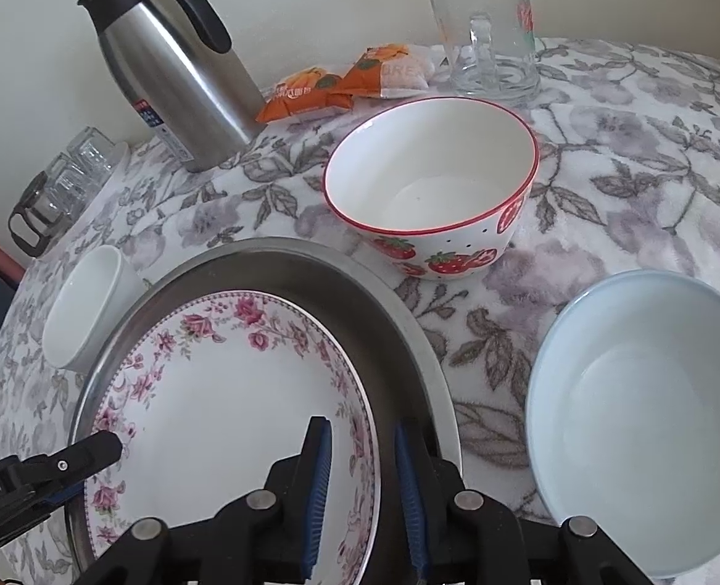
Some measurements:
distance camera the plain white bowl at (82, 314)
Tell me briefly.
The depth is 28.9 cm.

From the camera, how far is the pale blue bowl at (653, 419)? Tell me briefly.
Approximately 12.8 cm.

Given the strawberry bowl at (434, 184) and the tray at (413, 339), return the one closer to the camera. Tell me briefly.
The tray is closer.

closest to cam between the spot at (71, 264) and the spot at (552, 558)? Tell me briefly.
It looks like the spot at (552, 558) is nearer.

Along the viewing direction, how far away is the spot at (132, 65)? Tell me briefly.
Roughly 28.3 cm from the viewpoint.

Which sits further from the lens, the spot at (254, 348) or the spot at (277, 176)? Tell me briefly.
The spot at (277, 176) is the farther one.

Is the spot at (195, 79) more distant from the camera than 24 cm? Return a boolean.
True

